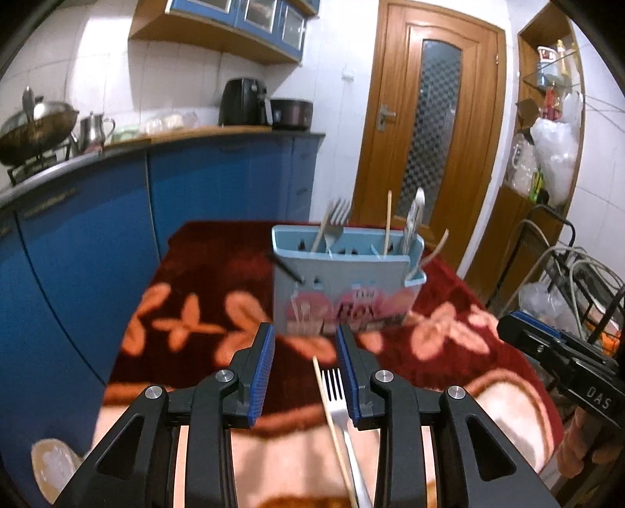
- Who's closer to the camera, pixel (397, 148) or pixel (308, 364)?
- pixel (308, 364)
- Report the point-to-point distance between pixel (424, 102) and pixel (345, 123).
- 2 feet
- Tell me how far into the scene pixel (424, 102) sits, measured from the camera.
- 4 feet
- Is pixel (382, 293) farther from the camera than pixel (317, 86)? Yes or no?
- no
